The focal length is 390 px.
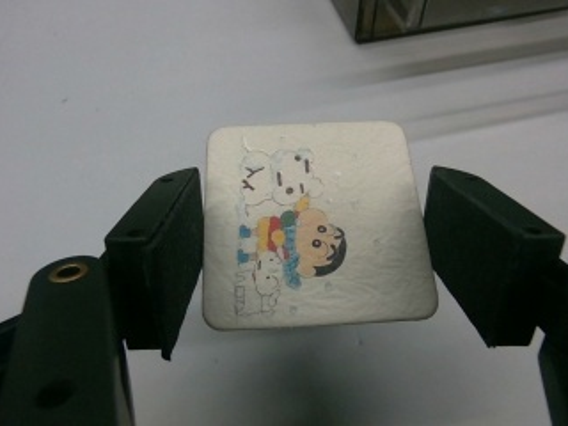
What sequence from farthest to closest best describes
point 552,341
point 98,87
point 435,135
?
point 98,87 → point 435,135 → point 552,341

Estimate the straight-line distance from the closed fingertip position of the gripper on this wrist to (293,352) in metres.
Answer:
0.050

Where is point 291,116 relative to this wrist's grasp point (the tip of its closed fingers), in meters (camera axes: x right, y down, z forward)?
(-0.007, -0.052, 0.087)

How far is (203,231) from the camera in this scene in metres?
0.098

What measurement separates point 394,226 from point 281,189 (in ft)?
0.100

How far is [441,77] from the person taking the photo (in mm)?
210

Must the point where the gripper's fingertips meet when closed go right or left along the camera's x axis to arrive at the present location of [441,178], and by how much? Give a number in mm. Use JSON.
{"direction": "right", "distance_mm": 28}

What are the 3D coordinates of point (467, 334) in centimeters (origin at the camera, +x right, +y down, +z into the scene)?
(6.3, 4.2, 13.2)

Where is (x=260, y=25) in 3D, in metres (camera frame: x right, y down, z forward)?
(-0.015, -0.120, 0.247)

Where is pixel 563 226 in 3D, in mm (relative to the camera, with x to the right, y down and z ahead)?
(113, 5, 153)

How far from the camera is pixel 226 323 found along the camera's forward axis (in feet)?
0.296

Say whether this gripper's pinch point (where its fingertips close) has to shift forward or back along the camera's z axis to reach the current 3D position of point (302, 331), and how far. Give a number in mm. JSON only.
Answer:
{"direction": "forward", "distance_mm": 24}

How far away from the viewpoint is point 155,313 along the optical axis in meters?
0.073

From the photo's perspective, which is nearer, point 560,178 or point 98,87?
point 560,178

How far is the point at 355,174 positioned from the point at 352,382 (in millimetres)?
69

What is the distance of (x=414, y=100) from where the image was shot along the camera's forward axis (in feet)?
0.658

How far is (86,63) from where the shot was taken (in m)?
0.235

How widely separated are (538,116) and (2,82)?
0.971ft

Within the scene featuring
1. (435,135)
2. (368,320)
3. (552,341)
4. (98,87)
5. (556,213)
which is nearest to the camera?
(552,341)

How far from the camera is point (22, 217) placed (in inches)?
6.67

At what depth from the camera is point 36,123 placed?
8.07 inches

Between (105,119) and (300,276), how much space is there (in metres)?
0.161

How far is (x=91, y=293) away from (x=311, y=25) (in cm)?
23.0

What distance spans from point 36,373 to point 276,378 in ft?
0.295

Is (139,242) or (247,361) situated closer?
(139,242)

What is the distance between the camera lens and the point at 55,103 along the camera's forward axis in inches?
8.39
